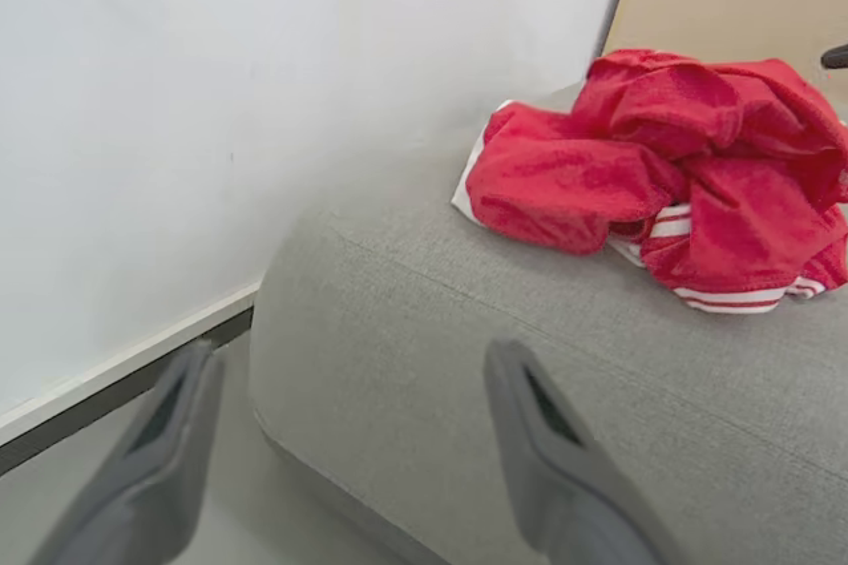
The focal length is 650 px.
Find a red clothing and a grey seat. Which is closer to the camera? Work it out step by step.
Red clothing: pixel (702, 158), depth ≈ 43.3 cm
Grey seat: pixel (808, 431), depth ≈ 38.2 cm
Compare the depths: 38.2 < 43.3
Closer: grey seat
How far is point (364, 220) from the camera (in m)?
0.534
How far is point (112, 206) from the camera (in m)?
0.651
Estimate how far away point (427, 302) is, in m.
0.482
